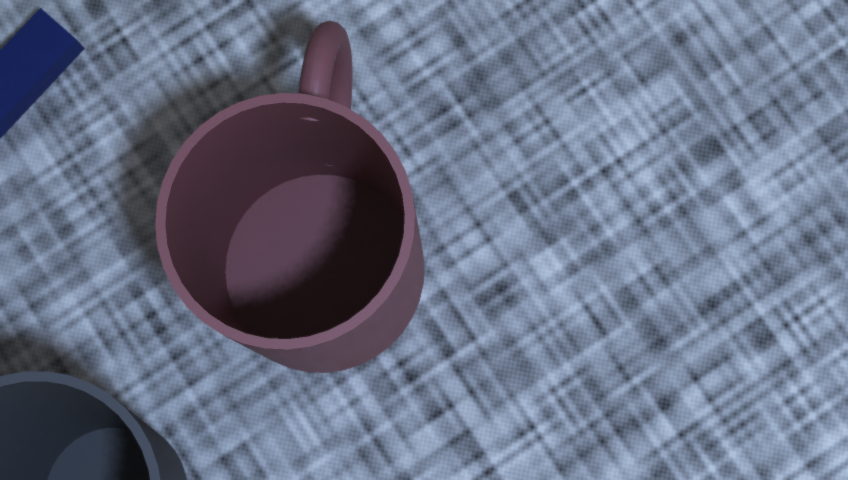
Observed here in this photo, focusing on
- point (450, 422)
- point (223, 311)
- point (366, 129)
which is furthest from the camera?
point (450, 422)

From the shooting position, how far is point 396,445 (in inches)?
20.17

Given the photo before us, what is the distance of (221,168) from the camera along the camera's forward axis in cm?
45.7

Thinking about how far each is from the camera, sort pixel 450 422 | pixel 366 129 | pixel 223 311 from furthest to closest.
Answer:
pixel 450 422 → pixel 223 311 → pixel 366 129

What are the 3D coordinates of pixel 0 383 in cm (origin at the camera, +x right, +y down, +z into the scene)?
(-12.7, 4.3, 41.9)

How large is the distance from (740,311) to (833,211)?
0.052 metres

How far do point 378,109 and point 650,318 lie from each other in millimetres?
129

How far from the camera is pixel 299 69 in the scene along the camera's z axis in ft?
1.757

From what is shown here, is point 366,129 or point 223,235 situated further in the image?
point 223,235

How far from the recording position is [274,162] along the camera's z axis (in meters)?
0.491

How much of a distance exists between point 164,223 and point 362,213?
0.396 ft

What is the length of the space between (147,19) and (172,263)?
0.161 meters

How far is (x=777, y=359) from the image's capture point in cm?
51.4

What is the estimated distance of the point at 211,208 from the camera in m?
0.474

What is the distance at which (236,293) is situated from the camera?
20.42 inches

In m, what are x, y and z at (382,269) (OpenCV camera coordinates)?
(-0.015, 0.011, 0.519)

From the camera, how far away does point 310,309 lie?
20.36 inches

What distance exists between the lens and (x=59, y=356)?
1.709 ft

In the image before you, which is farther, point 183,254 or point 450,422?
point 450,422

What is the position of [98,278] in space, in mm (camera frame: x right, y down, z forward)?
(-122, 14, 525)

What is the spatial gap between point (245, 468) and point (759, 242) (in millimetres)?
208

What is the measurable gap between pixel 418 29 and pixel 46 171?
0.499 ft
